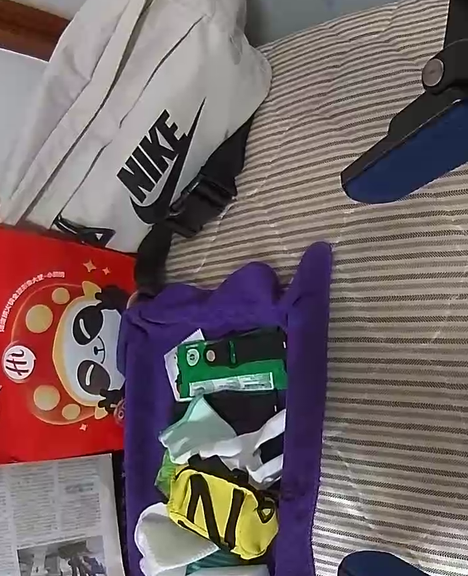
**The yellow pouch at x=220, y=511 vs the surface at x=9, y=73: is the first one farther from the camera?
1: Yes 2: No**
2

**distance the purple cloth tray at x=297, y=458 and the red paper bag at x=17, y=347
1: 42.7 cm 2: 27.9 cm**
2

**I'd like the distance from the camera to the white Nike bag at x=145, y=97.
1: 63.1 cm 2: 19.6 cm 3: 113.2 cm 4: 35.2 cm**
4

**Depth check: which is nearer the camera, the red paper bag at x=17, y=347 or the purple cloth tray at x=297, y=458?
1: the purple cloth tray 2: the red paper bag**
1

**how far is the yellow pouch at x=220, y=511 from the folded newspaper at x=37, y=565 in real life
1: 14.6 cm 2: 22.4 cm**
2

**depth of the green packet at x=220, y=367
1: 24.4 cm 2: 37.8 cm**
2

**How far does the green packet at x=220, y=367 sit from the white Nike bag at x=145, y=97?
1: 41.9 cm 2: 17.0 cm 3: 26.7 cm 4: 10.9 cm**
3

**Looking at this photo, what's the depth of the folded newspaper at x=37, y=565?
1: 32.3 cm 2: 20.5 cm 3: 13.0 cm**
1

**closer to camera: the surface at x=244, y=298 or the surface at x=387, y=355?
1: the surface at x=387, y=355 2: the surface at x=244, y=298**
1

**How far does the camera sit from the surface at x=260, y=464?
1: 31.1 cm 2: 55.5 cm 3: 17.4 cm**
1

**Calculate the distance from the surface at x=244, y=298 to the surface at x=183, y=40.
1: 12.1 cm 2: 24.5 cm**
2

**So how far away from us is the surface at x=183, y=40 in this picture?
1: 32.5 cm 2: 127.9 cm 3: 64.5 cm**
1

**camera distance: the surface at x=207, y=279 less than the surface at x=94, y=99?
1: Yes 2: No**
2

